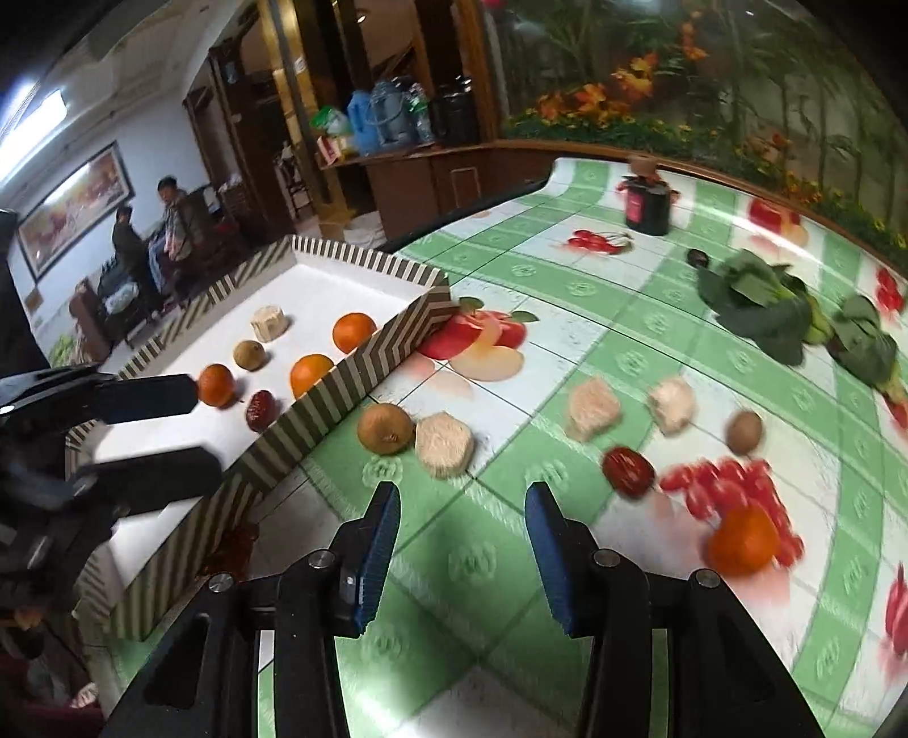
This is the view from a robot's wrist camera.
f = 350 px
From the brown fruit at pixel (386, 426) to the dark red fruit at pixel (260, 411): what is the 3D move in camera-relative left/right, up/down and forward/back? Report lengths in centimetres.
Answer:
8.8 left; 0.7 up; 2.5 forward
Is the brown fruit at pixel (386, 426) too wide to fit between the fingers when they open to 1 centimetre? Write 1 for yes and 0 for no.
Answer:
1
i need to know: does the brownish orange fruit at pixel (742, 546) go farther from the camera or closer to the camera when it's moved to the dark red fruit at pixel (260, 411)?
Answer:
farther
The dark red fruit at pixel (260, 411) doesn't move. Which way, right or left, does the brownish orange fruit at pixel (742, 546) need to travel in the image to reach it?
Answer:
left
